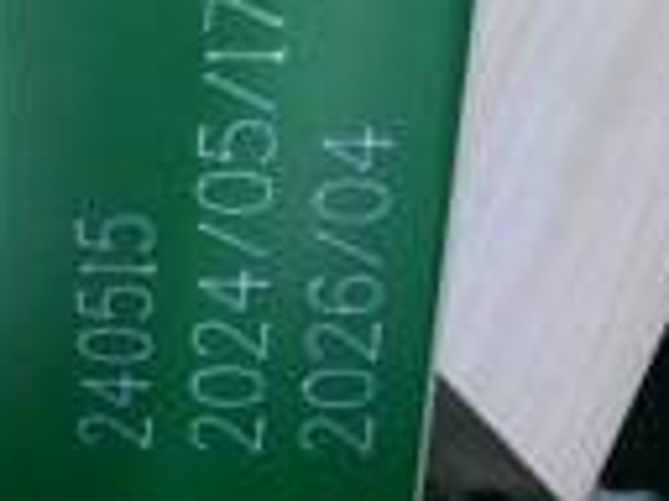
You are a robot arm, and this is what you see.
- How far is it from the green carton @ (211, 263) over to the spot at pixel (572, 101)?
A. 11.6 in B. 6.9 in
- B
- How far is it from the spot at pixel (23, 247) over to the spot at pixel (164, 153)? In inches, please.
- 0.4 in
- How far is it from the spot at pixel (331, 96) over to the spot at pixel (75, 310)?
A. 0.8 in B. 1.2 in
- A
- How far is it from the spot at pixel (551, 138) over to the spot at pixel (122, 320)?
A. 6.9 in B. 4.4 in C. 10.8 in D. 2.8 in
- A
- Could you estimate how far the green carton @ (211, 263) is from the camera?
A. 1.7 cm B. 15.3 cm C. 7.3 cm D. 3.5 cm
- C
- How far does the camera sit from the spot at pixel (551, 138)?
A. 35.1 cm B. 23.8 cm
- B
